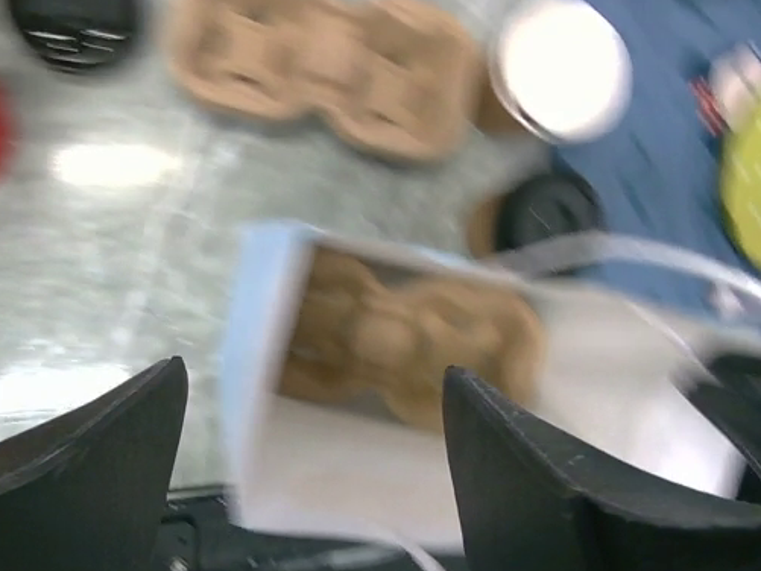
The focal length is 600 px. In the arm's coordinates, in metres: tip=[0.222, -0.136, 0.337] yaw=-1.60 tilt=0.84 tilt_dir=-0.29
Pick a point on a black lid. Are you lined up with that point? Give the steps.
Black lid: pixel (73, 5)
Where the gripper would land if it went straight down: (218, 296)
Gap right in the image ≈ -0.099 m
Gap up in the image ≈ 0.202 m
Image right, in the arm's axes = (cos(yaw), sin(yaw)) = (cos(-1.60), sin(-1.60)) = (-0.029, -1.000)
Image up, in the arm's axes = (-sin(yaw), cos(yaw)) = (1.000, -0.029)
Move = gap right · image right + gap up · image up = -0.099 · (-0.029, -1.000) + 0.202 · (1.000, -0.029) = (0.205, 0.093) m
Goal = tip + move = (0.222, -0.136) + (0.205, 0.093) = (0.427, -0.043) m
Distance to move = √(0.205² + 0.093²) = 0.225 m
Lined up (within 0.02 m)? 0.225 ≥ 0.02, so no
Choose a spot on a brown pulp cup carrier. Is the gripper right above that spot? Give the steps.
Brown pulp cup carrier: pixel (263, 43)
Where the gripper would land if it went straight down: (218, 296)
Gap right in the image ≈ 0.032 m
Gap up in the image ≈ 0.187 m
Image right, in the arm's axes = (cos(yaw), sin(yaw)) = (cos(-1.60), sin(-1.60)) = (-0.029, -1.000)
Image up, in the arm's axes = (-sin(yaw), cos(yaw)) = (1.000, -0.029)
Move = gap right · image right + gap up · image up = 0.032 · (-0.029, -1.000) + 0.187 · (1.000, -0.029) = (0.186, -0.037) m
Goal = tip + move = (0.222, -0.136) + (0.186, -0.037) = (0.408, -0.173) m
Distance to move = √(0.186² + (-0.037)²) = 0.190 m
Lined up (within 0.02 m)? 0.190 ≥ 0.02, so no
